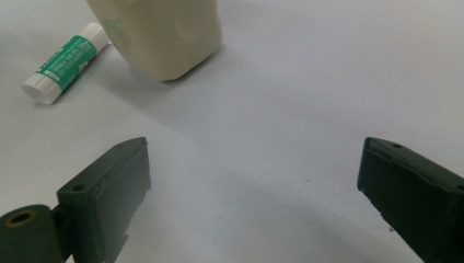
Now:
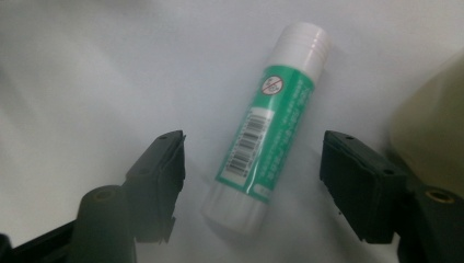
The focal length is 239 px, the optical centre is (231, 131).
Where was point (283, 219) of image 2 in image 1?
[72, 99]
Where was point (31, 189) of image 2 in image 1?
out of view
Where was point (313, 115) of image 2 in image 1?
[100, 62]
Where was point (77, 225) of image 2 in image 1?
on the gripper
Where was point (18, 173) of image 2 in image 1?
out of view
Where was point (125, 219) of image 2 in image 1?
on the gripper
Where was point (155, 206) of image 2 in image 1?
on the gripper
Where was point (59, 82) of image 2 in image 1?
out of view
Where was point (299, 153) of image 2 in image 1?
[88, 75]
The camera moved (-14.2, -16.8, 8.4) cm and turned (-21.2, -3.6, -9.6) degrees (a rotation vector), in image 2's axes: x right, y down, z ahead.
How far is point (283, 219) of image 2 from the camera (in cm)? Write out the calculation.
Same point in image 1: (72, 99)
Lens distortion: small
With the camera's turn undone = (72, 99) rotated by (21.2, 3.6, 9.6) degrees = (87, -26)
Parallax in y = -26 - 219 = -245 px
Pixels from centre = -26 - 131 = -157 px
Depth = (focal length * move down - pixels from centre * move ahead) / parallax = (239 * (-16.8) - (-157) * 8.4) / (-245) = (-4015.2 - (-1318.8)) / (-245) = -2696.4 / (-245) = 11.0 cm
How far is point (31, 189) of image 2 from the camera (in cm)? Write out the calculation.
Same point in image 1: out of view, so can't triangulate
Depth by eye ≈ 12.8 cm
